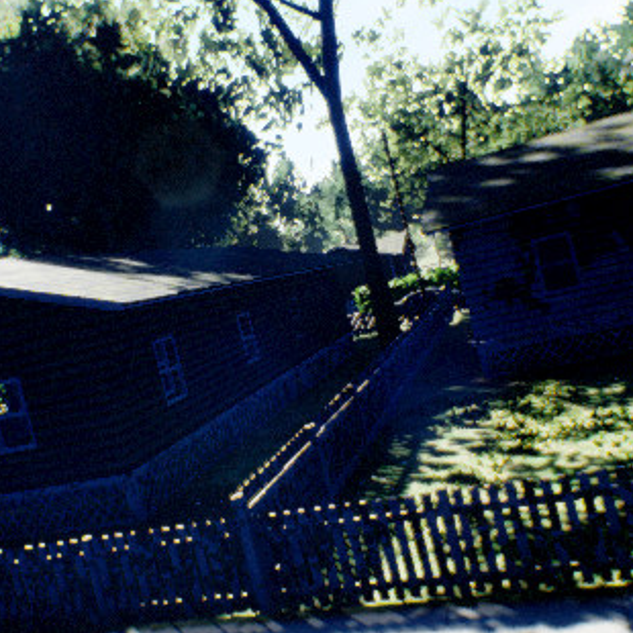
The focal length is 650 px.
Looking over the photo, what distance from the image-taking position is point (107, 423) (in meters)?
13.5

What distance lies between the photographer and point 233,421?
60.6 feet

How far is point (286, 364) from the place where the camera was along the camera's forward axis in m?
23.3

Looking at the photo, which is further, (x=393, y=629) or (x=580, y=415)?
(x=580, y=415)

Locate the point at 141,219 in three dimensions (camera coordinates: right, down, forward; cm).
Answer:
(-987, -548, 3639)

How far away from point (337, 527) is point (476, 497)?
5.64 feet

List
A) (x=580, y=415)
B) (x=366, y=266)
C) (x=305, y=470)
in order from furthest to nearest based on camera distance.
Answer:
(x=366, y=266)
(x=580, y=415)
(x=305, y=470)

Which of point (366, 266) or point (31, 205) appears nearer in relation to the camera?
point (366, 266)

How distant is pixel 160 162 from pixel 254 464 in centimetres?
1952

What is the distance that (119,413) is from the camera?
13.6 metres

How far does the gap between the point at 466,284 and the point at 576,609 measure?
1260 centimetres

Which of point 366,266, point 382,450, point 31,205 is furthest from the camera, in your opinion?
point 31,205

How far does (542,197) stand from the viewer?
1689cm

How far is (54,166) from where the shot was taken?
32.7m

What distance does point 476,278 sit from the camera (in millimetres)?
18587

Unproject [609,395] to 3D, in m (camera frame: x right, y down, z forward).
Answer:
(6.37, 1.70, 14.46)

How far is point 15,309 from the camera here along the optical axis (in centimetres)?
1380

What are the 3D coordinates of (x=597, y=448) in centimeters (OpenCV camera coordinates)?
(483, 226, 1147)

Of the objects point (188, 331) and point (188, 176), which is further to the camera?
point (188, 176)

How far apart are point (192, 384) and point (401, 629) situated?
414 inches

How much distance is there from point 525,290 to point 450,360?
235 inches

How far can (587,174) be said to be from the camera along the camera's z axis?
1730cm

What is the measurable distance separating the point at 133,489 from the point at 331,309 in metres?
18.1
